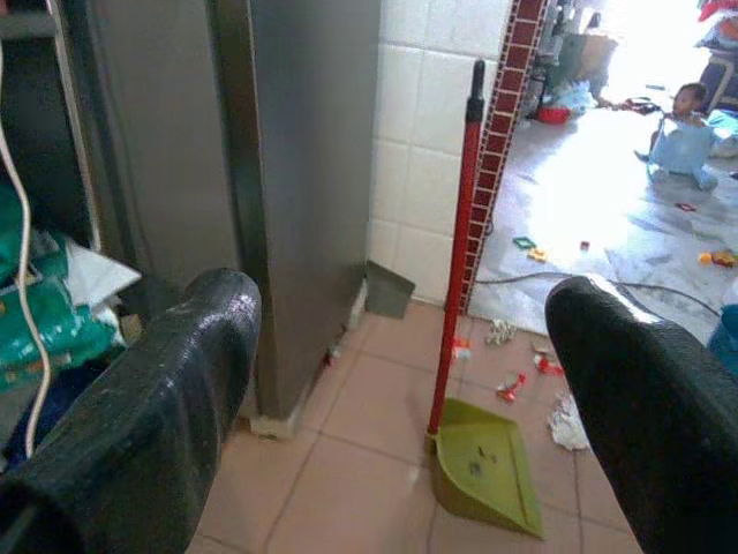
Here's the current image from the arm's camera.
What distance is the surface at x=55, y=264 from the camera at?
Roughly 72.5 cm

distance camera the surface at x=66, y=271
Roughly 71.6 cm

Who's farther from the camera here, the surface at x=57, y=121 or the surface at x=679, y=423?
The surface at x=57, y=121

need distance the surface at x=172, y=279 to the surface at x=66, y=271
Roughly 17.0 cm

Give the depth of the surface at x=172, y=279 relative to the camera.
Roughly 84.9 cm

